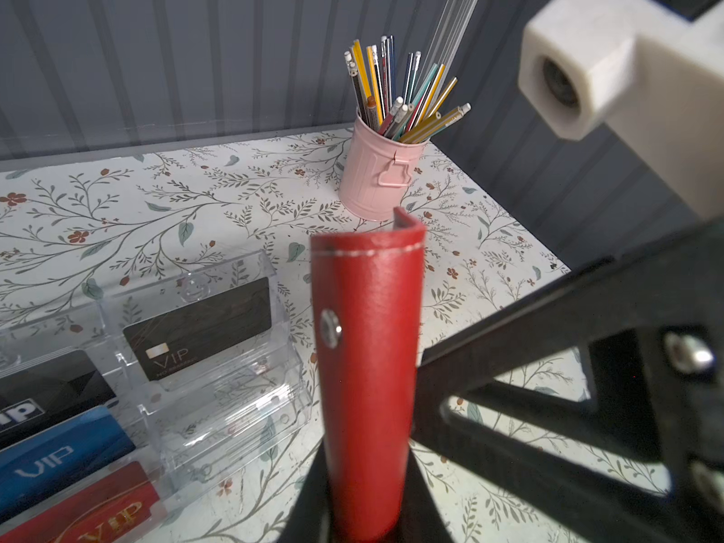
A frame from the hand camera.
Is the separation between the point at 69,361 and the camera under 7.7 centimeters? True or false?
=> false
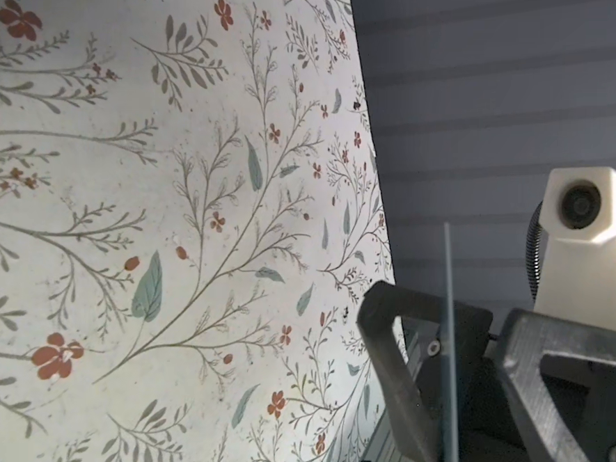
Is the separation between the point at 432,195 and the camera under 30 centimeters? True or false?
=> false
